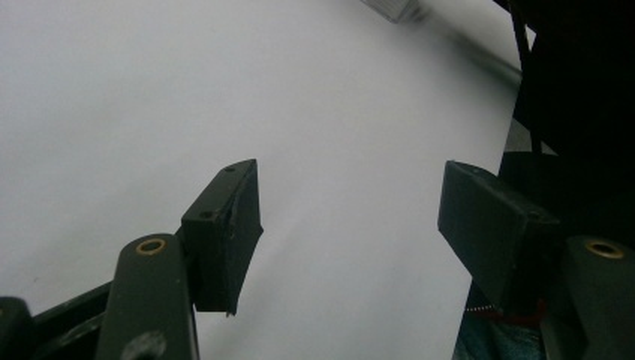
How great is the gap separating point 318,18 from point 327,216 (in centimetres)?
19.5

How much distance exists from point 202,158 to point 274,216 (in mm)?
53

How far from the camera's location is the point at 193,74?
214 millimetres

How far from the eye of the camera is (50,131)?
16.3cm

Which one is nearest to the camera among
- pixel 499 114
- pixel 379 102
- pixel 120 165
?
pixel 120 165

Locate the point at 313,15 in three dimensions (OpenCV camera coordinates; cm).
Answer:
(-0.4, -14.9, 29.4)

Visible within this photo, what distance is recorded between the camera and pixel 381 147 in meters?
0.244

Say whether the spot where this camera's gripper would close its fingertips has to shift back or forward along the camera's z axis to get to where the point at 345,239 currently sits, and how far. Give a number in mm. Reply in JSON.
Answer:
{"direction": "forward", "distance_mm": 83}

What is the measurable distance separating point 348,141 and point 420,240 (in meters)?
0.084

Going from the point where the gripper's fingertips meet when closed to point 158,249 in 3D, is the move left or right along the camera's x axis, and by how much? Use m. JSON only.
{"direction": "left", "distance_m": 0.043}

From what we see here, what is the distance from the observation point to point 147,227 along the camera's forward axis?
157 mm

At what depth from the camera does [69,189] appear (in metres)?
0.153

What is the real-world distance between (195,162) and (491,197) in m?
0.153

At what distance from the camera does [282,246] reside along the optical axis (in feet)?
0.584

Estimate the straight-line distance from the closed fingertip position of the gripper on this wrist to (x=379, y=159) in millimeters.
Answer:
132

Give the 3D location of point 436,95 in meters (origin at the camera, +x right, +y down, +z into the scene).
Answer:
(0.112, -0.080, 0.305)

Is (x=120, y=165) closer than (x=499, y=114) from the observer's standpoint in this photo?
Yes

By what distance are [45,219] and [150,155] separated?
0.054 meters

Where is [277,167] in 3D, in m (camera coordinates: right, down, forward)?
(-0.025, -0.008, 0.202)

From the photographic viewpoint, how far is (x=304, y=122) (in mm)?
228

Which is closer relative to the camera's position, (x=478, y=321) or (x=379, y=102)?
(x=478, y=321)

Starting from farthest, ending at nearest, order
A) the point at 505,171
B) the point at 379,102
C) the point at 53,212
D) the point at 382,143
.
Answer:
the point at 505,171, the point at 379,102, the point at 382,143, the point at 53,212

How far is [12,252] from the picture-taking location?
0.439 ft

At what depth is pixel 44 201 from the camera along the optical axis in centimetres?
14.7

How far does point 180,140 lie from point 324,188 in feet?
0.296

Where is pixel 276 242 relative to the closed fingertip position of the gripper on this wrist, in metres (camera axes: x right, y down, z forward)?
(-0.032, 0.032, 0.066)

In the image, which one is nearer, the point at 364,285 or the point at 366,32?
the point at 364,285
